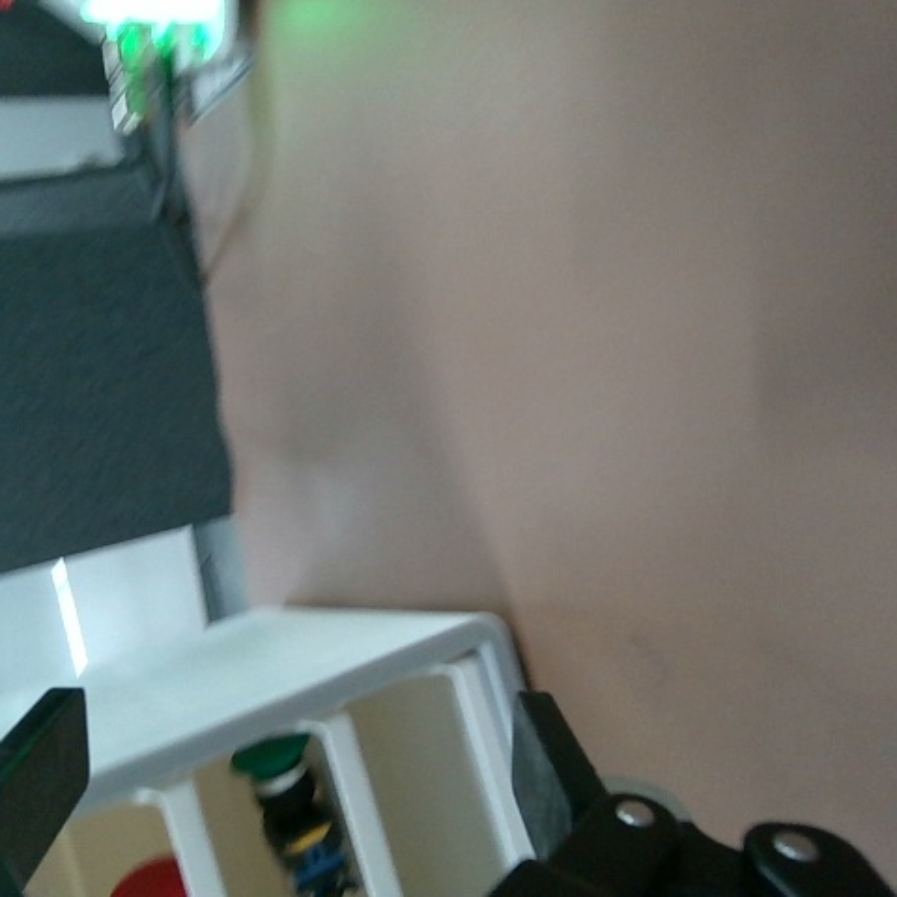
<question>After flipping this image so left swaps with right, is the drawer fronts @ [305, 701] on the right or left?</question>
<answer>Right.</answer>
<question>If you read the photo like a line of Hebrew text, does the drawer fronts @ [305, 701] come before or after the middle?</question>
<answer>After.</answer>
